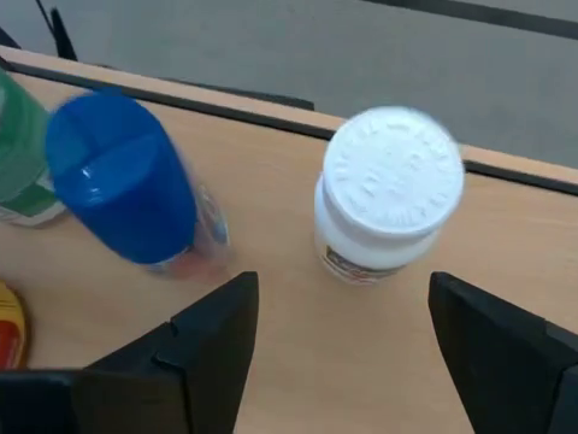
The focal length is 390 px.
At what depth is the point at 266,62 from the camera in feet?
4.333

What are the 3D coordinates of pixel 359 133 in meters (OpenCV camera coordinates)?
(0.023, -0.028, 0.128)

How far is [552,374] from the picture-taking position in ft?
0.193

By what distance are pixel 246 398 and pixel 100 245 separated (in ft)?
0.378

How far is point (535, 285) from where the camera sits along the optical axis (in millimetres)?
198

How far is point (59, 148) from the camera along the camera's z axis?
138 mm

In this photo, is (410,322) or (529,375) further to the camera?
(410,322)

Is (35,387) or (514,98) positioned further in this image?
(514,98)

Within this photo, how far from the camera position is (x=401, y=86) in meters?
1.266

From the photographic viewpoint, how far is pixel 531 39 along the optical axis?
1299 mm

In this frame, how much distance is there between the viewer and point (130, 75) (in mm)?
273

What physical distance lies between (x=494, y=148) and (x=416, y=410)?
1196 mm

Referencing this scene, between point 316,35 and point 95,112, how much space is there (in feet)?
4.431

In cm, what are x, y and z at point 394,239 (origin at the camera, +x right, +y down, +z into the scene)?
(3.4, 0.7, 12.3)

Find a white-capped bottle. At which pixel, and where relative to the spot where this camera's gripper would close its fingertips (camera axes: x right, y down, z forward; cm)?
[387, 192], offset (1.4, -2.7, 1.4)

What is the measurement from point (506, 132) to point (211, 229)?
129.2 centimetres

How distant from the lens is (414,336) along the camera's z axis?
196 millimetres

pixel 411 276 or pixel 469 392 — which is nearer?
pixel 469 392
